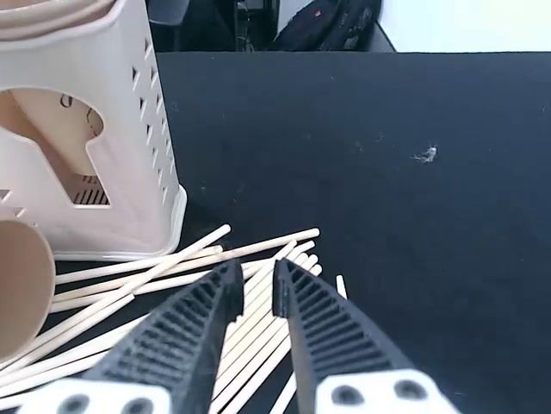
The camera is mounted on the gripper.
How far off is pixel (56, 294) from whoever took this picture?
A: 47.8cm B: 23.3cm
B
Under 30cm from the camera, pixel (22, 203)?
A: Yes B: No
A
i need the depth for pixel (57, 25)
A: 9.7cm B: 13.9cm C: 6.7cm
B
